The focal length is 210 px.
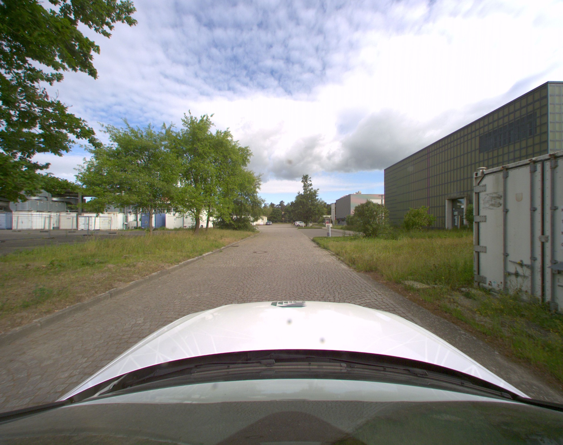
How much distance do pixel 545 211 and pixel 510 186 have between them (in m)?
0.75

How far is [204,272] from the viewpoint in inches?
267

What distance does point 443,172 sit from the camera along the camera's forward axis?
2284cm

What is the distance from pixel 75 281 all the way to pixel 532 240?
906 cm

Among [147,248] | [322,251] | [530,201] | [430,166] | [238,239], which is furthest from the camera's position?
[430,166]

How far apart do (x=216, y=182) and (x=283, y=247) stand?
8700 mm

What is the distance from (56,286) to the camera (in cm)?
452

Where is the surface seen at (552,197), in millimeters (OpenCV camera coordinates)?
(4161, -358, 3283)

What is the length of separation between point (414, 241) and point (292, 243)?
765 cm

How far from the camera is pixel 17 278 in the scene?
4878 millimetres

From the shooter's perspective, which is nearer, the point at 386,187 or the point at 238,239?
the point at 238,239

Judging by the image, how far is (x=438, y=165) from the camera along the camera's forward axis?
77.4ft

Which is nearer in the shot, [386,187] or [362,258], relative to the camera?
[362,258]

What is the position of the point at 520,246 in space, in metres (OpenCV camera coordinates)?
(4.18, 0.45, 3.75)

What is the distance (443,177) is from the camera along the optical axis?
22873 mm

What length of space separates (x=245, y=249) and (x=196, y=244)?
265 cm

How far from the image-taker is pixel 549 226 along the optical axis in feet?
10.8

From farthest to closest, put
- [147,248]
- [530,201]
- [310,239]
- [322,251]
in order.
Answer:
[310,239] → [322,251] → [147,248] → [530,201]

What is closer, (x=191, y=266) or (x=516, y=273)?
(x=516, y=273)

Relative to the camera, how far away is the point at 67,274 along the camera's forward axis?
5.16 m

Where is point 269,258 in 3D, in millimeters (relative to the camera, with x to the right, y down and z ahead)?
(-701, 1578, 9044)

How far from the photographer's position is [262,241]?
17167mm

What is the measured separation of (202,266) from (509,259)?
831 cm
